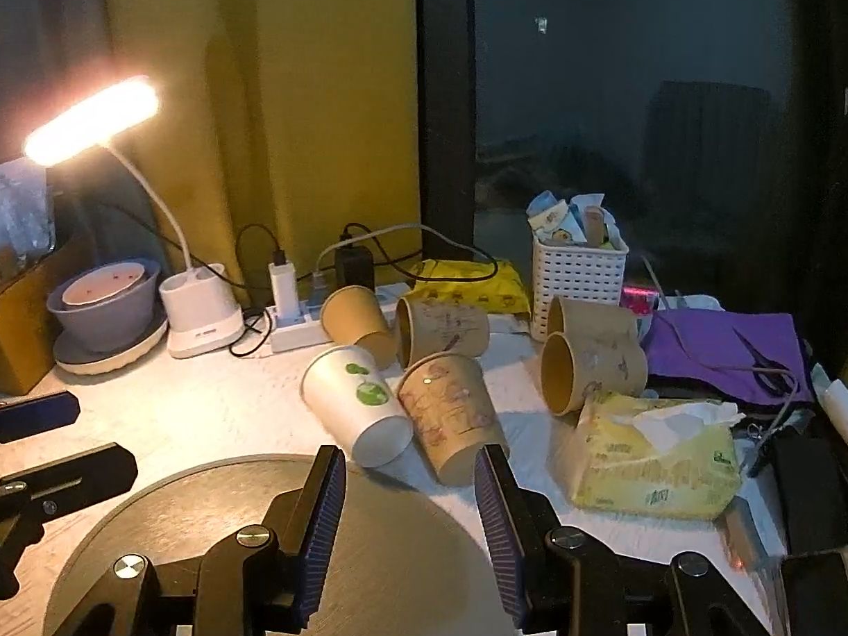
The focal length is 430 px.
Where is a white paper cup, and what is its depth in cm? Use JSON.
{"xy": [343, 389], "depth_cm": 31.7}
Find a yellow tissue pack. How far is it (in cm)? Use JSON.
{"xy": [609, 471], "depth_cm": 24.8}
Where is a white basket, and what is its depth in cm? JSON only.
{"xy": [574, 273], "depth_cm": 41.5}
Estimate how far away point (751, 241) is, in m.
0.68
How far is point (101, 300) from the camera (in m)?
0.40
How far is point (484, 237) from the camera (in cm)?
56.6
